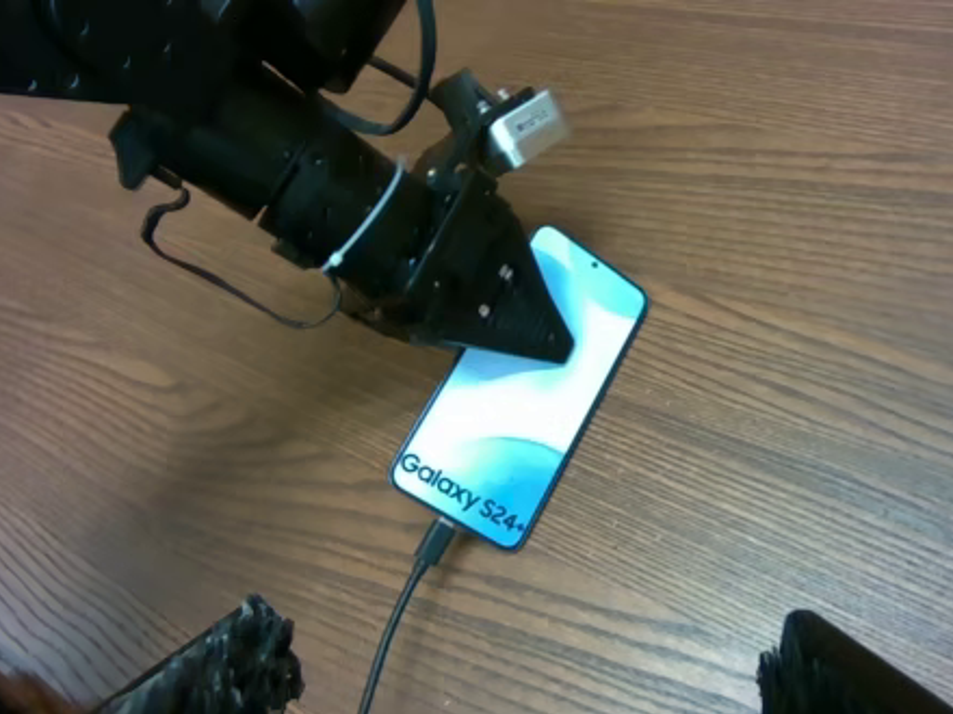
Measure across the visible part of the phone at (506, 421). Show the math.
True size: about 15.8 cm
Edges: (450, 517), (600, 261)
Size in the image = sqrt((600 - 450)^2 + (517 - 261)^2) = 297 px
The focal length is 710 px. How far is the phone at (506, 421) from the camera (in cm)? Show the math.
Distance = focal length * true size / size in the image = 710 * 15.8 / 297 = 37.8 cm
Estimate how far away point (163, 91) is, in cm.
22.2
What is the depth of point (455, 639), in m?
0.341
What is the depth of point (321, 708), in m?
0.344
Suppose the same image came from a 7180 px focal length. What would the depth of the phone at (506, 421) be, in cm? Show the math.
Distance = focal length * true size / size in the image = 7180 * 15.8 / 297 = 382.0 cm
